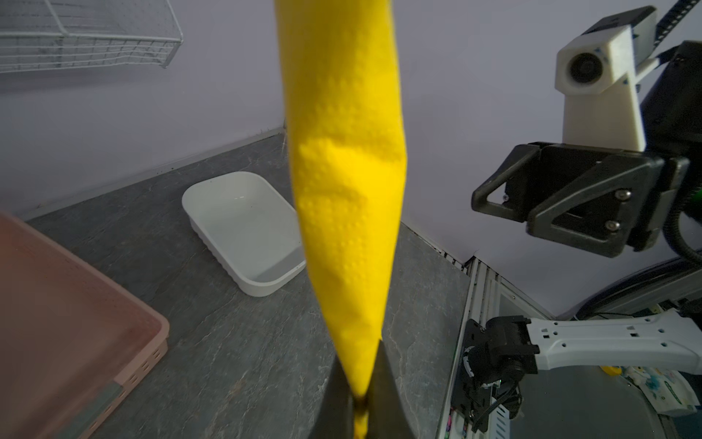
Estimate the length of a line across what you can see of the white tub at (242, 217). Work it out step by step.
Actual size ~ 17.0 cm
Edge pixels: (213, 254), (284, 199)
Apparent size = sqrt((284 - 213)**2 + (254 - 199)**2) = 90 px
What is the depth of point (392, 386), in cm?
7.0
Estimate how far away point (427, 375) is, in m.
0.464
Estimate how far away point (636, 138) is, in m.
0.166
